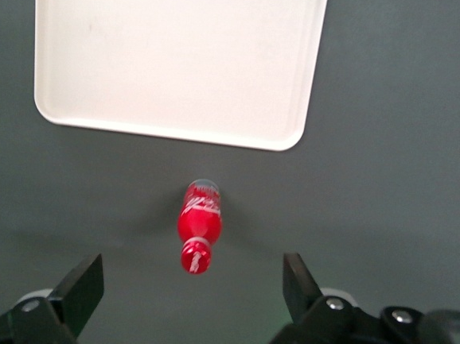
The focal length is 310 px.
[request] right of the claw: the tray at [301, 125]? Return JSON.
[reply] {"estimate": true}
[request] how far ahead of the gripper tips is the coke bottle at [198, 226] along its axis
Give it in inches. Return JSON.
[reply] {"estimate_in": 6.5}
[request] Up or down, and how much, to bring the fingers in line with the tray at [301, 125] in the wrist camera picture in inches? Return JSON. Positive means up.
[reply] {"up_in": 2.2}
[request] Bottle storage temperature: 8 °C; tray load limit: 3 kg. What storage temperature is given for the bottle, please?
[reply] 8 °C
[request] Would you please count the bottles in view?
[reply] Just one bottle
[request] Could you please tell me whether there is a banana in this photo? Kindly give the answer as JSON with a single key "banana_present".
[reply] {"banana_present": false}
[request] would 20 inches of forward travel leave the gripper short of the tray at [301, 125]
Return JSON.
[reply] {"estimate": false}
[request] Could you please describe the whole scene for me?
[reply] A small red bottle with white lettering lies on a plain dark grey surface. Above it is part of a pale tray with rounded corners, which runs out of the top of the picture. The black fingers of a gripper reach in from the lower left and lower right.
